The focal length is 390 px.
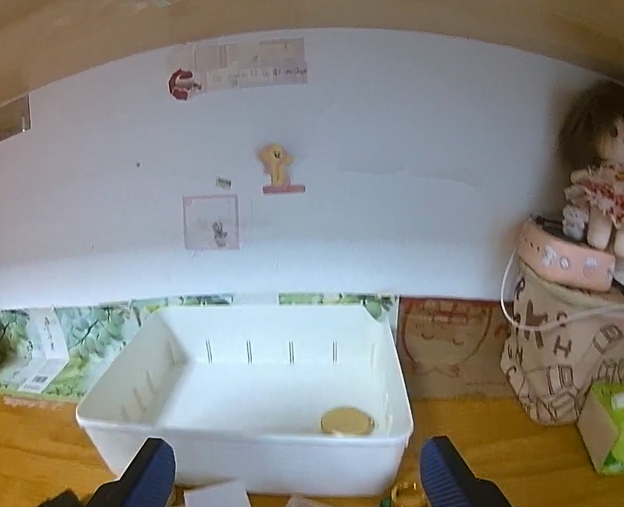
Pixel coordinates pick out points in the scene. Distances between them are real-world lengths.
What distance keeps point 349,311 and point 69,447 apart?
39.9 cm

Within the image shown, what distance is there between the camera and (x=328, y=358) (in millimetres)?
523

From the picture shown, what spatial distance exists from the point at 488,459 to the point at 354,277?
0.901 ft

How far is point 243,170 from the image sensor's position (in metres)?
0.466

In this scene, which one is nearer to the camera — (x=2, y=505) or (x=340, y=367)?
(x=2, y=505)

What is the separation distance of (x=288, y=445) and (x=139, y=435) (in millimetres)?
133

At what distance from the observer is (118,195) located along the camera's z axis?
0.478 metres

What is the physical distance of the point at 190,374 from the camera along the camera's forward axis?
508mm

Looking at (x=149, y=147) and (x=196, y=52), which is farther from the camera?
(x=149, y=147)

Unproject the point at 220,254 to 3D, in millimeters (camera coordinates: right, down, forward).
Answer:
(-117, 0, 497)

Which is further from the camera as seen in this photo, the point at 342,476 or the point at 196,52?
the point at 196,52

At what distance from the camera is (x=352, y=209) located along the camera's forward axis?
475mm

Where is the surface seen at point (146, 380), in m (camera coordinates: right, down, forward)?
(-0.215, 0.156, 0.452)

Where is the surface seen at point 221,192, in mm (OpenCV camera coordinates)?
(-111, -79, 475)

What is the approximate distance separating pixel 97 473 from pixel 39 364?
1.055 ft

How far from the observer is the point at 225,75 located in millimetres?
433

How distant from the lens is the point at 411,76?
425 mm

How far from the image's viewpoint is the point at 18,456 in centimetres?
33.3

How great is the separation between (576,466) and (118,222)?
2.125 ft

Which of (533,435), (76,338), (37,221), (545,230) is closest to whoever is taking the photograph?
(533,435)

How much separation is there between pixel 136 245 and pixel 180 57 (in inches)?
10.13

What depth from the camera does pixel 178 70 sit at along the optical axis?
43.0 cm

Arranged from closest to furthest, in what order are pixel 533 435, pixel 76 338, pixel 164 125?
pixel 533 435 < pixel 164 125 < pixel 76 338
